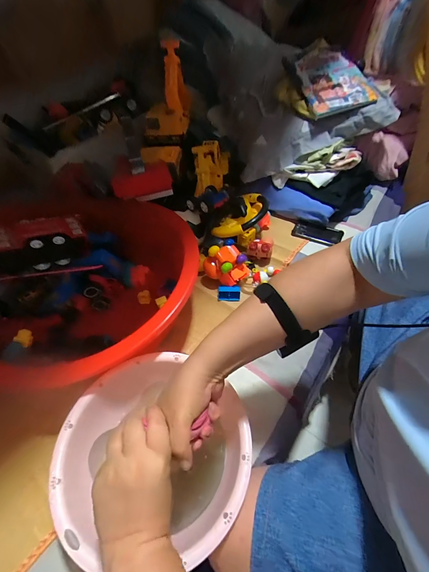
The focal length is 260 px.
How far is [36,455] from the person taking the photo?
0.507m

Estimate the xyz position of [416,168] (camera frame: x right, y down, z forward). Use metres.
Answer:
(0.686, -0.398, 0.898)

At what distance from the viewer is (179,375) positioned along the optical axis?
0.370m

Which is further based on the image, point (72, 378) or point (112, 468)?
point (72, 378)

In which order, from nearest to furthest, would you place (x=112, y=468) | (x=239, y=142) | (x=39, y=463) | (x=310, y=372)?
(x=112, y=468), (x=39, y=463), (x=310, y=372), (x=239, y=142)

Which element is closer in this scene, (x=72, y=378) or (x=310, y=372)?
(x=72, y=378)

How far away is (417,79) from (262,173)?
0.600 meters

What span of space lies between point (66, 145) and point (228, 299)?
3.099 feet

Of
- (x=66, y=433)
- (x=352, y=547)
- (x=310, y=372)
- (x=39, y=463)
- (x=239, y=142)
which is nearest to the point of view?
(x=352, y=547)

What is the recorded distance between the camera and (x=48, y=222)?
66.4 cm

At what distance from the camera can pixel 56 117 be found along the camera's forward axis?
1.304m

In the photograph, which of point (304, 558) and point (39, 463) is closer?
point (304, 558)

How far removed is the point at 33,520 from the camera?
0.442m

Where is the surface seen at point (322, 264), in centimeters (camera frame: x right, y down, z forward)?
(13.9, -2.8, 34.2)

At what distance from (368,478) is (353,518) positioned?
0.056 meters

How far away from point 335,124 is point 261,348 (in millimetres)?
779

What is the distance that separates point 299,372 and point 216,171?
670 millimetres

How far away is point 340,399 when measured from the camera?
112.2cm

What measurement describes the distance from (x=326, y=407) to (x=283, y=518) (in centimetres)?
71.6

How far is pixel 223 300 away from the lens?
707 mm

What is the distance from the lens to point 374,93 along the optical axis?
0.803 m

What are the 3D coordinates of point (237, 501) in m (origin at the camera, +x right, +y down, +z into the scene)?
(0.033, 0.313, 0.385)

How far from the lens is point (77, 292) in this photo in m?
0.730
